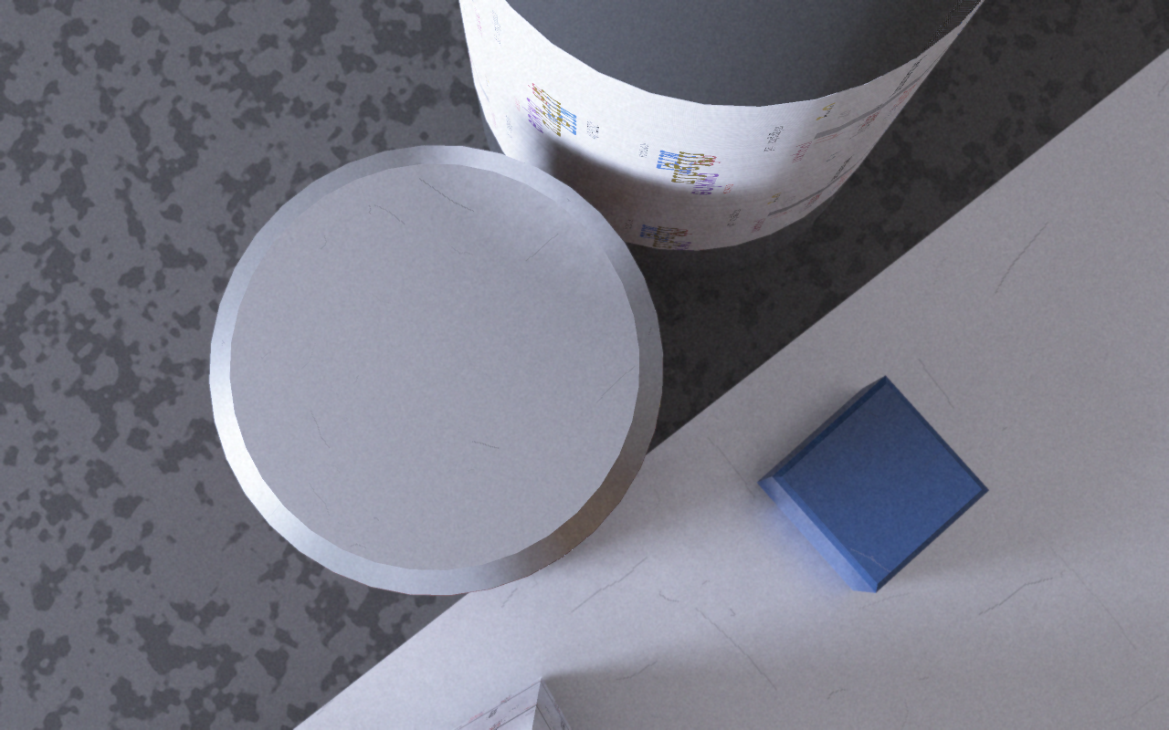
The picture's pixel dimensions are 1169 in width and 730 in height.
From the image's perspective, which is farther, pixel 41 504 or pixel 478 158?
pixel 41 504

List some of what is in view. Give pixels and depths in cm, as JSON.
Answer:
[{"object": "cube", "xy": [873, 486], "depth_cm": 36.3}]

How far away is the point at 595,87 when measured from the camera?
25.4 centimetres

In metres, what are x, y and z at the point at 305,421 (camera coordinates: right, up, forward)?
(-0.045, -0.009, 0.285)

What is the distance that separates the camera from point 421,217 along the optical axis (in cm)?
28.9

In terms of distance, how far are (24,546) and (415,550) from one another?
0.478ft

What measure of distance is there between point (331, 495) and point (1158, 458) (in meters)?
0.203

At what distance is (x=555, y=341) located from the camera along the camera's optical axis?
28.7 centimetres

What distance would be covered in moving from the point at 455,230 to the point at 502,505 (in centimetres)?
4.5

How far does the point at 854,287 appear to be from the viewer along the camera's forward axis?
0.400 m

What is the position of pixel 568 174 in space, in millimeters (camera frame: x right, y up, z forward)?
(-3, 35, 323)

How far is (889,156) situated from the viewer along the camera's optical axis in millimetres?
403

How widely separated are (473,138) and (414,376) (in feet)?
0.421

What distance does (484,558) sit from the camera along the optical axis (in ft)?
0.928

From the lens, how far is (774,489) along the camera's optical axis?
377mm

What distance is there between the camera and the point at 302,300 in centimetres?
28.7

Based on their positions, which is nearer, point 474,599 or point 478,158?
point 478,158

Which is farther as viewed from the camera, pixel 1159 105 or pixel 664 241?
pixel 1159 105
